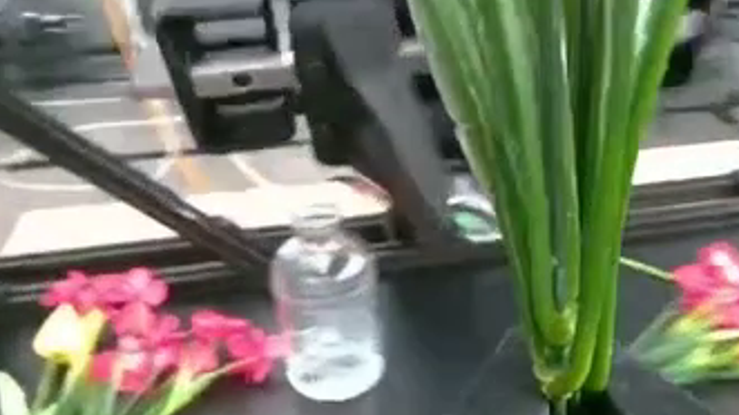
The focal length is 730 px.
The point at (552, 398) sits 3 inches from the camera.
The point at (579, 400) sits 3 inches from the camera.
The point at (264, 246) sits 24 inches from the camera.
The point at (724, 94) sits 127 inches from the camera.
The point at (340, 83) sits 9 inches from the camera.
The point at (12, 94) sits 21 inches from the camera.
